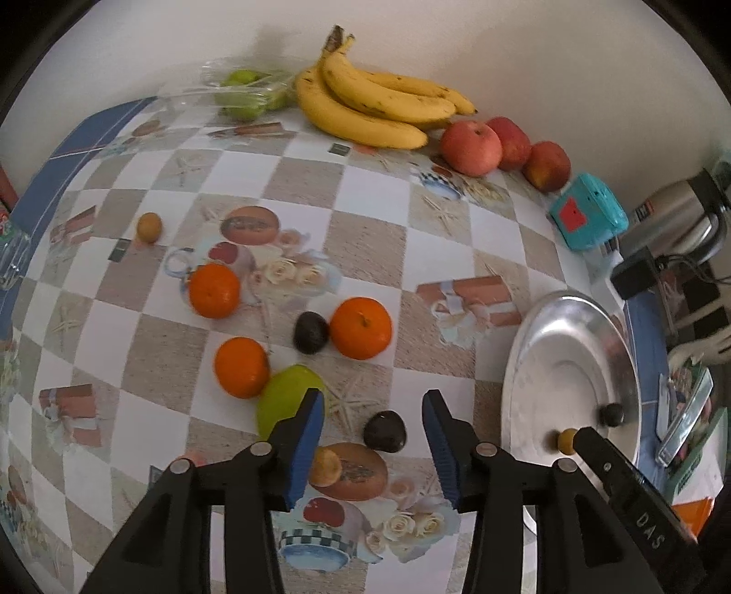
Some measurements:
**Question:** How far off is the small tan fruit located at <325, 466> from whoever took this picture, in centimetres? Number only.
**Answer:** 14.3

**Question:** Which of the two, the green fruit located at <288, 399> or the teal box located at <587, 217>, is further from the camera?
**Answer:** teal box

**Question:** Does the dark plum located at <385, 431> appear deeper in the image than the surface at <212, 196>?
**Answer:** No.

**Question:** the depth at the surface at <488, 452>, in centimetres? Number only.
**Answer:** 7.3

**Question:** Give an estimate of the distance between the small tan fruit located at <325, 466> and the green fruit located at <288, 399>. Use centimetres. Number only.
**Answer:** 4.5

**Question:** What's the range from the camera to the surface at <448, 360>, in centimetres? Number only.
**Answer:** 20.4

